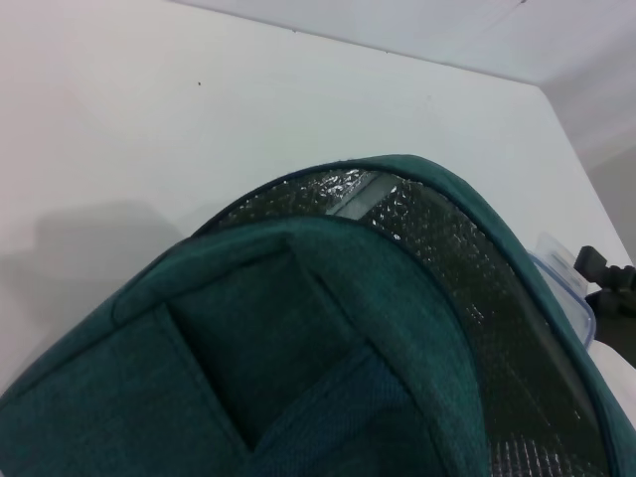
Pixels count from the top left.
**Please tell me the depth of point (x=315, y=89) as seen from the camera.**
51.5 centimetres from the camera.

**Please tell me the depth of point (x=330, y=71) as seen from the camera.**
54.1 centimetres from the camera.

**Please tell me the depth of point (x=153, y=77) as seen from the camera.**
39.9 centimetres from the camera.

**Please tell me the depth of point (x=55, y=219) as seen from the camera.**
31.5 centimetres from the camera.

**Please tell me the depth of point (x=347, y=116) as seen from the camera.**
53.1 centimetres from the camera.

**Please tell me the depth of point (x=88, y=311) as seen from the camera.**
30.6 centimetres from the camera.

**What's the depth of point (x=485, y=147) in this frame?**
Roughly 68.6 centimetres from the viewpoint.

